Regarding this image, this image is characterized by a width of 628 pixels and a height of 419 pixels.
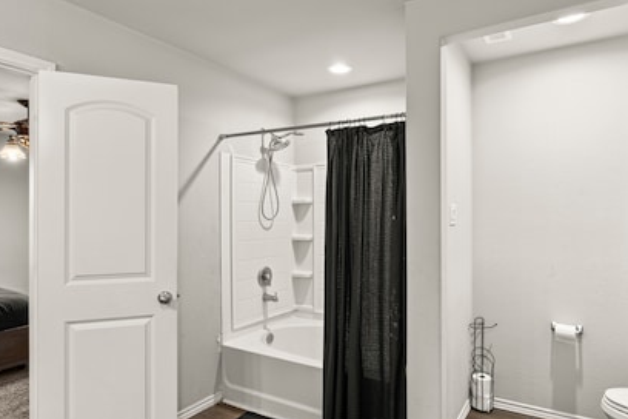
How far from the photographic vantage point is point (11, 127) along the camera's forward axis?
3877mm

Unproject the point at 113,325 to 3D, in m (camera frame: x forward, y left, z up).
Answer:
(2.21, 1.04, -0.60)

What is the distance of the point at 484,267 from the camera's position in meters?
3.18

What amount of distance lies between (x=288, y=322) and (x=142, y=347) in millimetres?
1663

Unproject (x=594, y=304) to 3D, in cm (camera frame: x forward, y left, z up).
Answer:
(280, -185, -62)

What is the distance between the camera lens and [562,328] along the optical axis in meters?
2.82

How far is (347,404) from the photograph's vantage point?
2.55m

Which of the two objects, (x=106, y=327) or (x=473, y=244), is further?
(x=473, y=244)

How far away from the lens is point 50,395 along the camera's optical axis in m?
2.07

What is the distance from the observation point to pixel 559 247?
2.92m

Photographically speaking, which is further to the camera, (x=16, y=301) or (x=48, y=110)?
(x=16, y=301)

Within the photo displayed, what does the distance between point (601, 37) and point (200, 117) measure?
108 inches

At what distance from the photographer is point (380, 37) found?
8.99 feet

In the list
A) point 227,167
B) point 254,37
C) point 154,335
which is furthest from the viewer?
point 227,167

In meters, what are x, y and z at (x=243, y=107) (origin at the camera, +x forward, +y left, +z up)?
(3.54, 0.59, 0.86)

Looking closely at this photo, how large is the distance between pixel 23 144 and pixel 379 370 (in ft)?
13.0

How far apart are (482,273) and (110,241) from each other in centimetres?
254

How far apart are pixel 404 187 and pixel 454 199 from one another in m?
0.46

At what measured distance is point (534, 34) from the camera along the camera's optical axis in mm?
2683

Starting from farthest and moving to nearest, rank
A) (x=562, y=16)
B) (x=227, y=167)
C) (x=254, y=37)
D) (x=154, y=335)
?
(x=227, y=167) > (x=254, y=37) > (x=154, y=335) > (x=562, y=16)

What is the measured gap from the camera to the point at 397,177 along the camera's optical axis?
96.2 inches

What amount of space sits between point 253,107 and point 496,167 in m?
2.03

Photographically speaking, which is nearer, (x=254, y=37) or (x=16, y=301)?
(x=254, y=37)
